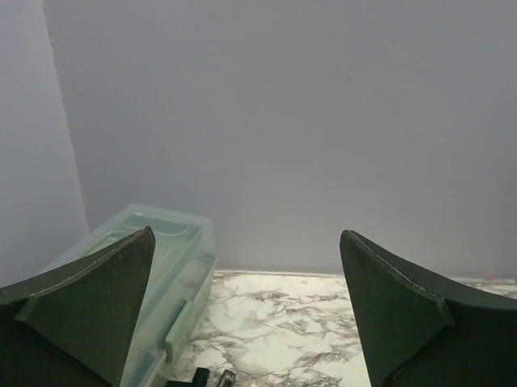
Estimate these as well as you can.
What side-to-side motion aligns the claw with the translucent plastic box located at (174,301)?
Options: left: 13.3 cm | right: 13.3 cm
left: 13.3 cm
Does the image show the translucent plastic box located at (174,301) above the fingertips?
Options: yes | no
no
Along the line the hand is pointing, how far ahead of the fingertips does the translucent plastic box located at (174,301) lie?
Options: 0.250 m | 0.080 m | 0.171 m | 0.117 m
0.117 m
